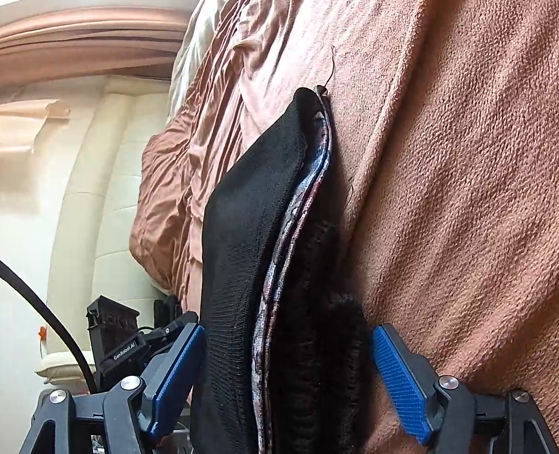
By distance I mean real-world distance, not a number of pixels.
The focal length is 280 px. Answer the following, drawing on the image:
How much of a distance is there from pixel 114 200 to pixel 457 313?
54.91 inches

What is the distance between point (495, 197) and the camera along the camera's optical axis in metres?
0.070

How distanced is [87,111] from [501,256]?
6.632ft

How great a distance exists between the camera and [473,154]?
77 mm

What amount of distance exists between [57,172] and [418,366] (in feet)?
5.812

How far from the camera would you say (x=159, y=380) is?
0.234 ft

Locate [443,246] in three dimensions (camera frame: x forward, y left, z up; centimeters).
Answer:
(8.7, -5.7, -0.6)

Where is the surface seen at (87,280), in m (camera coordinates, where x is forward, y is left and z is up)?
(1.015, 0.839, -0.206)

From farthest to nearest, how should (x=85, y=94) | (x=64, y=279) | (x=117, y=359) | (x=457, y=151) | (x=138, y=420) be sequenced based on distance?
(x=85, y=94) > (x=64, y=279) > (x=117, y=359) > (x=457, y=151) > (x=138, y=420)

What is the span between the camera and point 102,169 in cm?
122.4

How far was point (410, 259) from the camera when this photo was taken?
0.327 ft

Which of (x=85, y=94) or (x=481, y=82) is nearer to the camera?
(x=481, y=82)

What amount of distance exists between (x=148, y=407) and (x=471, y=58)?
6.13 inches

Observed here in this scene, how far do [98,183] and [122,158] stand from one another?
18.4 centimetres

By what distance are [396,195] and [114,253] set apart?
1235 mm

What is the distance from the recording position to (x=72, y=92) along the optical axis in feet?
4.289

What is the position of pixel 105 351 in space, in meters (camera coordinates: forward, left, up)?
(0.232, 0.182, -0.122)

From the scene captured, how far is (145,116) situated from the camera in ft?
4.610

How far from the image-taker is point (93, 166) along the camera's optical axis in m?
1.211

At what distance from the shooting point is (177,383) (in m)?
0.077

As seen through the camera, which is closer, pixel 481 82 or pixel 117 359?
pixel 481 82

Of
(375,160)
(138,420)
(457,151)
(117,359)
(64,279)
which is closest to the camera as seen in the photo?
(138,420)

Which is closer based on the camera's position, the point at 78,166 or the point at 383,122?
the point at 383,122
